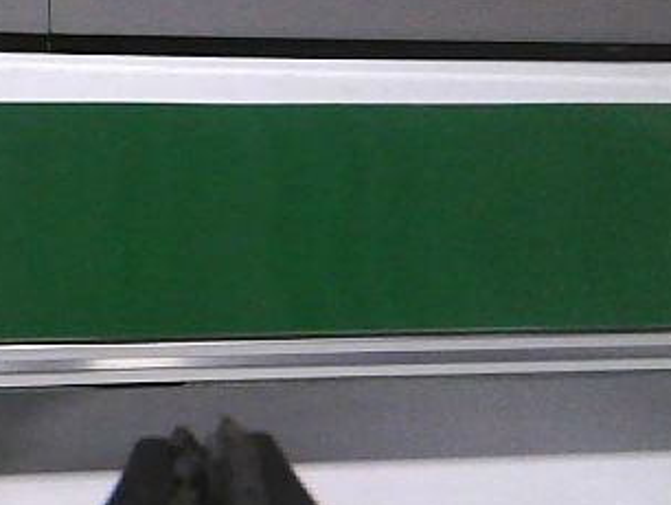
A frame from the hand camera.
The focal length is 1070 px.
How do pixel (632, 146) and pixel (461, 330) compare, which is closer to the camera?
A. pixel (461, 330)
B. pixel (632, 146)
A

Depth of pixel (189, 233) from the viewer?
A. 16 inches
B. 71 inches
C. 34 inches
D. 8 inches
A

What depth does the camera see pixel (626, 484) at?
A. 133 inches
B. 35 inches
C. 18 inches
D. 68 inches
C

